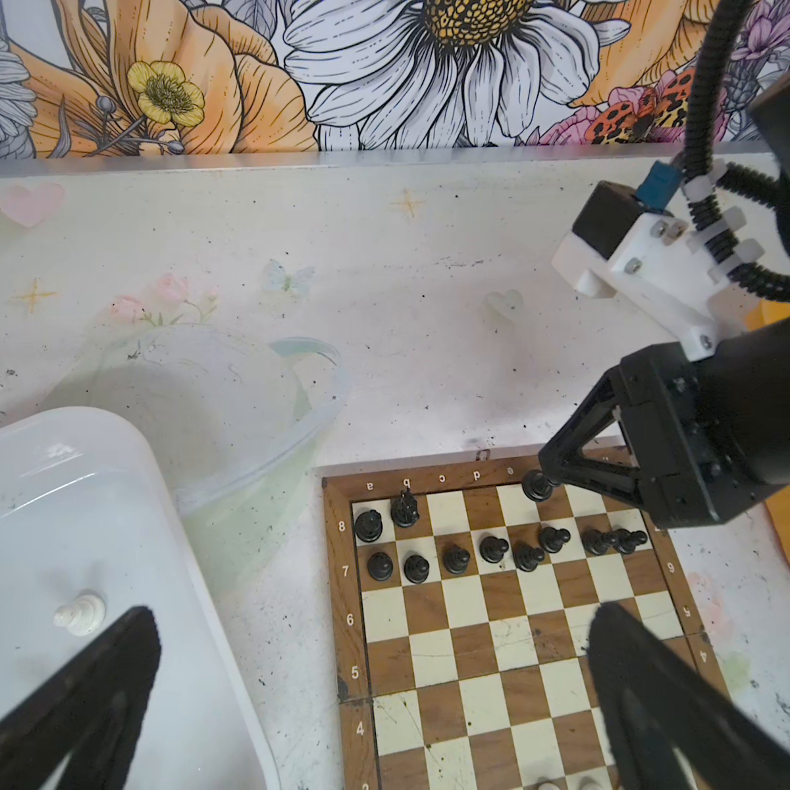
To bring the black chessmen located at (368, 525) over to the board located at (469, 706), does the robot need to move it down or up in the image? down
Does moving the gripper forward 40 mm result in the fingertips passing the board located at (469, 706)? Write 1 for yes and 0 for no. 0
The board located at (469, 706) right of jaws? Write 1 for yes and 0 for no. 1
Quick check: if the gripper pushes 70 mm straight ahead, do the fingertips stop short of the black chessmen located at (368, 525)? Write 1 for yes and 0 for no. 1
